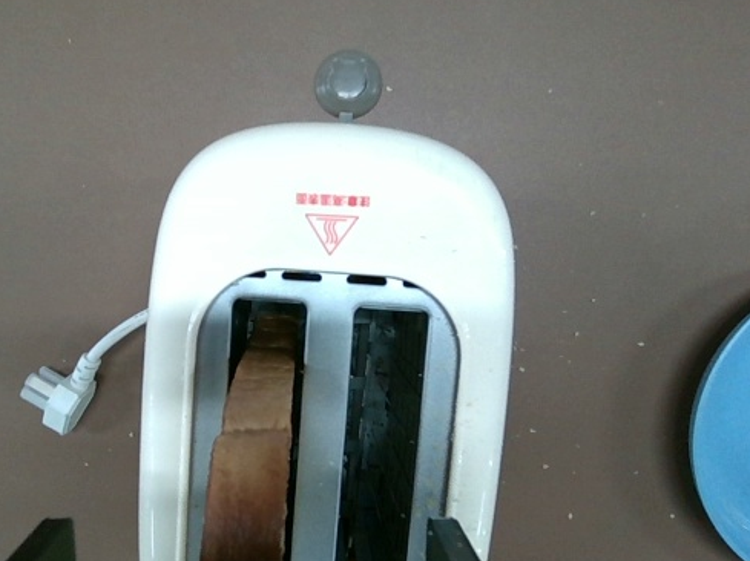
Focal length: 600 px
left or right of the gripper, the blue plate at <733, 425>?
That's right.
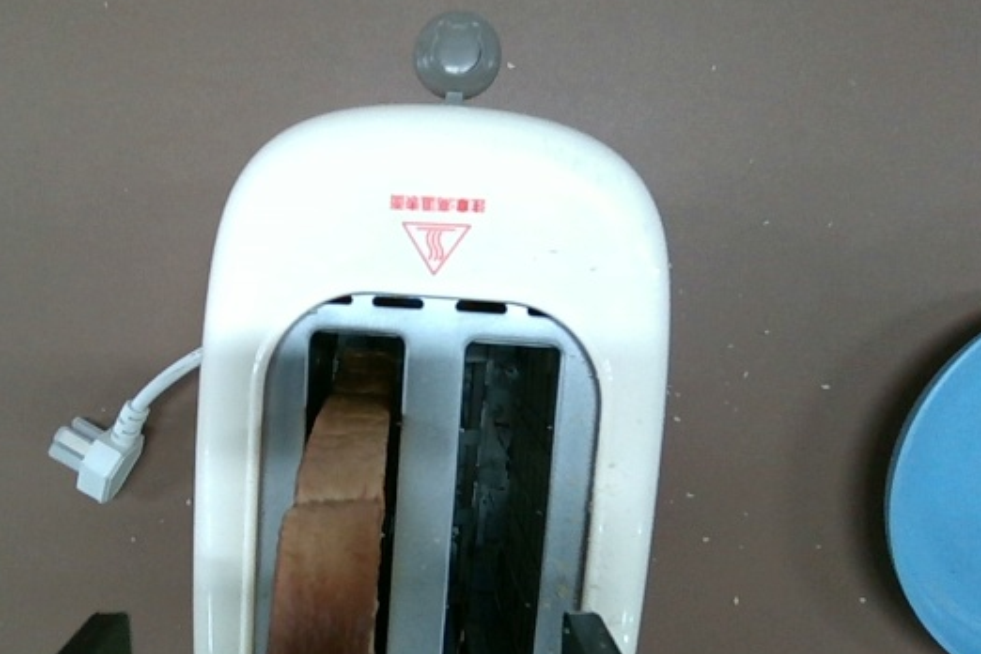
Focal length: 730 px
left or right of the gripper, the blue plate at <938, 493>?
That's right.
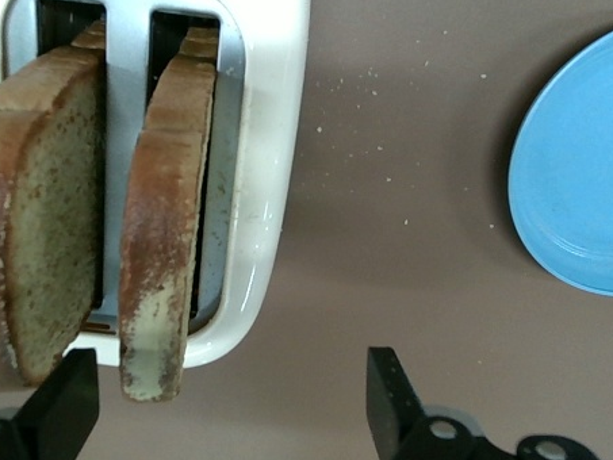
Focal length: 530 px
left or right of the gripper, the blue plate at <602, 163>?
That's right.
